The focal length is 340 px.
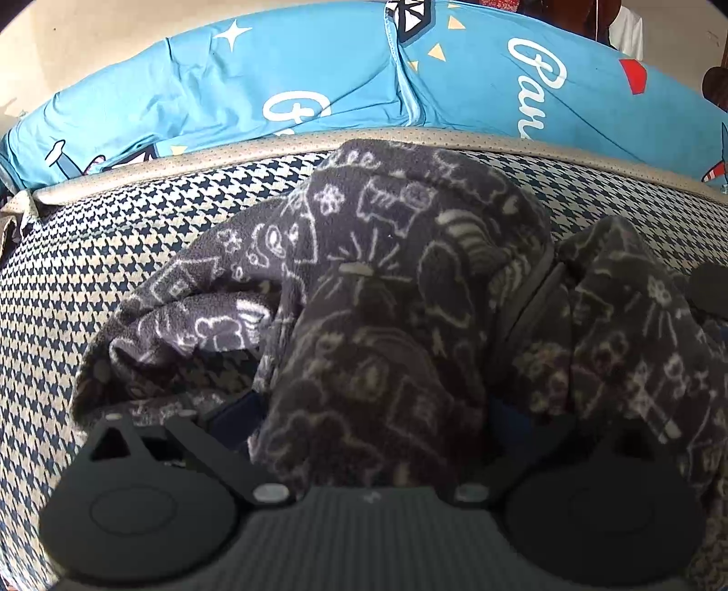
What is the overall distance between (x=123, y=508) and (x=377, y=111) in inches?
16.14

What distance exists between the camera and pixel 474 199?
0.487ft

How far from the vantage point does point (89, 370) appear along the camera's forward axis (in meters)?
0.14

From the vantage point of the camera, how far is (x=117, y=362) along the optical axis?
155 mm

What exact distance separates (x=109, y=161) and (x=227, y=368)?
402 millimetres

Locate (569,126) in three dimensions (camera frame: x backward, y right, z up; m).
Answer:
(-0.339, 0.260, 0.247)

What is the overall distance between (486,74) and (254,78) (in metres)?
0.27

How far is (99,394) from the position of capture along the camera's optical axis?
0.469 feet

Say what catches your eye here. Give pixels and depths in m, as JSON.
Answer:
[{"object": "dark grey fleece garment", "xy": [391, 254], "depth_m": 0.133}, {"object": "bright blue printed bedding roll", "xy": [272, 82], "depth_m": 0.314}, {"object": "houndstooth mattress", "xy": [113, 254], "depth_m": 0.273}]

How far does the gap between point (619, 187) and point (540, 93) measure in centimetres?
15.4

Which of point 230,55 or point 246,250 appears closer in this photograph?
point 246,250

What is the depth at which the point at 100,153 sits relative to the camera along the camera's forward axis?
0.33 meters

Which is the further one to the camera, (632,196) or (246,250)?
(632,196)

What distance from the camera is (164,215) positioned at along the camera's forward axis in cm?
30.1

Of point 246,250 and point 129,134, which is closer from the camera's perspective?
point 246,250

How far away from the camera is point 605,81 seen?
0.953 ft

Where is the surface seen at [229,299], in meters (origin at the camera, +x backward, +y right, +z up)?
(-0.173, -0.077, 0.008)

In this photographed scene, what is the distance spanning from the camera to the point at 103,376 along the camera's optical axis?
14.7 cm
